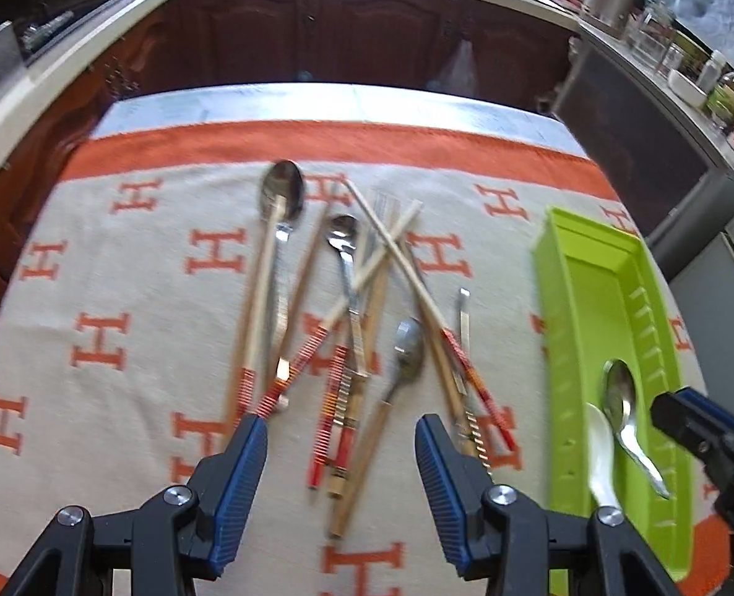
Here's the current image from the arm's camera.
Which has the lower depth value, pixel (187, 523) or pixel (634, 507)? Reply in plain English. Of pixel (187, 523) and pixel (634, 507), the camera is closer to pixel (187, 523).
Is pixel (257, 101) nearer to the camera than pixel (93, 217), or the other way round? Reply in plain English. In the depth comparison of pixel (93, 217) and pixel (257, 101), the closer one is pixel (93, 217).
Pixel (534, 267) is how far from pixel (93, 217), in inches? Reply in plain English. The estimated distance from pixel (534, 267) to pixel (93, 217) is 15.8 inches.
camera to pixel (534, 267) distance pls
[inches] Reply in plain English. The z-distance from the camera to pixel (534, 267) is 12.3 inches.
